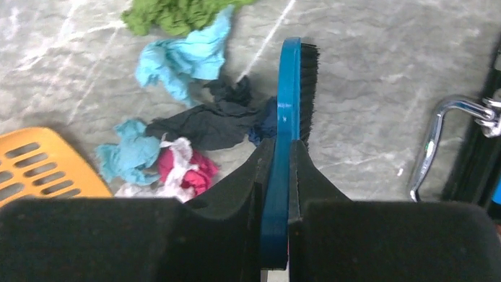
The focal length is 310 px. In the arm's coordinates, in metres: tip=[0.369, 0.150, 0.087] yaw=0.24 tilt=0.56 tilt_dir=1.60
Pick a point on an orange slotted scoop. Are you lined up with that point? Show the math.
Orange slotted scoop: pixel (35, 168)
Going straight down, the gripper lands at: (273, 104)
Error right in the image ~ -0.164 m
Error up in the image ~ -0.041 m
Image right, in the arm's axes = (cos(yaw), sin(yaw)) = (cos(0.24), sin(0.24)) = (0.971, 0.238)
Image up, in the arm's axes = (-sin(yaw), cos(yaw)) = (-0.238, 0.971)
Move = error right * image right + error up * image up = -0.164 * (0.971, 0.238) + (-0.041) * (-0.238, 0.971) = (-0.149, -0.079) m
New position = tip + move = (0.369, 0.150) + (-0.149, -0.079) = (0.220, 0.071) m
Distance to move = sqrt((-0.149)**2 + (-0.079)**2) = 0.169 m
Lined up (within 0.02 m)? 0.169 >= 0.02, so no
